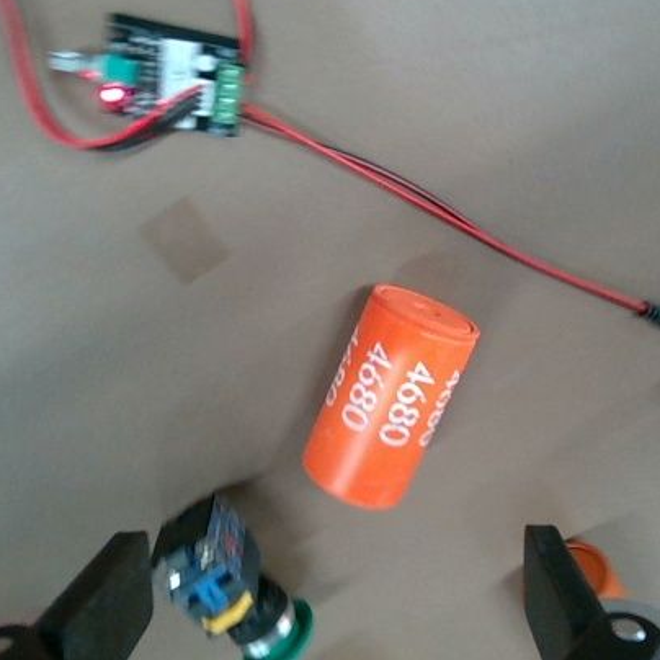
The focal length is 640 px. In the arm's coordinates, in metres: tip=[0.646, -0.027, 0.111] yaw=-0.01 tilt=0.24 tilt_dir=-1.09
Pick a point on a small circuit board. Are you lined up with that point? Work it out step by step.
Small circuit board: at (165, 75)
Going straight down, the gripper lands at: (327, 390)
Offset right in the image ≈ -0.051 m
Offset up in the image ≈ 0.120 m
Image right, in the arm's axes = (cos(yaw), sin(yaw)) = (cos(-0.01), sin(-0.01)) = (1.000, -0.010)
Image up, in the arm's axes = (-sin(yaw), cos(yaw)) = (0.010, 1.000)
Move = offset right · image right + offset up · image up = -0.051 · (1.000, -0.010) + 0.120 · (0.010, 1.000) = (-0.050, 0.121) m
Goal = tip + move = (0.646, -0.027) + (-0.050, 0.121) = (0.596, 0.094) m
Length of the move = √((-0.050)² + 0.121²) = 0.131 m
Lined up (within 0.02 m)? 0.131 ≥ 0.02, so no
